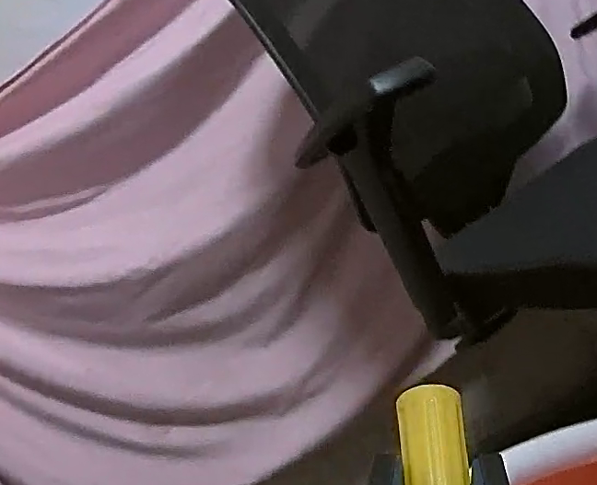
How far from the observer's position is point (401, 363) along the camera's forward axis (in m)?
1.009

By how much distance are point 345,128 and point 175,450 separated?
788 mm

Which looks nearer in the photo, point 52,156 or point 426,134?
point 426,134

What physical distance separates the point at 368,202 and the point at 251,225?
43.4cm

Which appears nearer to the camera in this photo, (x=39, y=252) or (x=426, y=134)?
(x=426, y=134)

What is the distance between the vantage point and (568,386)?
3.450 feet

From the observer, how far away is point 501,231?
2.011 ft

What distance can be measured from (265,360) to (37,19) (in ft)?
2.816

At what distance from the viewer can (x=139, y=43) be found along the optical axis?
39.46 inches

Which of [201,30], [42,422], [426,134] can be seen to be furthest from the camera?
[42,422]

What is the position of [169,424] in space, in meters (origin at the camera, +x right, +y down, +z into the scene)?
(-0.266, 0.346, 1.059)

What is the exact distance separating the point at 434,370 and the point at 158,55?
80.3 centimetres

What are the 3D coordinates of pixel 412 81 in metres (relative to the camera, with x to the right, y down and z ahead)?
(0.089, -0.135, 0.450)

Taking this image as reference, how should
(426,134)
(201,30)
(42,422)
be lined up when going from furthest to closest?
(42,422), (201,30), (426,134)

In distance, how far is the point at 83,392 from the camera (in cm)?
105.3

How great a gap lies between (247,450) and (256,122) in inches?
24.02

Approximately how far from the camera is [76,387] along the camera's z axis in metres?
1.052

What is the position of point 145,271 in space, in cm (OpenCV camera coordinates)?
(-28.1, 4.5, 100.7)

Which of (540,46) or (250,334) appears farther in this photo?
(250,334)

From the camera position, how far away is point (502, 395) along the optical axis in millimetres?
1070

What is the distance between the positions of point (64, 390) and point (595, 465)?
3.410 feet

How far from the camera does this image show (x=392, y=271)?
99.9 cm

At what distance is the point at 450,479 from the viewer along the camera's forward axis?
0.356 ft
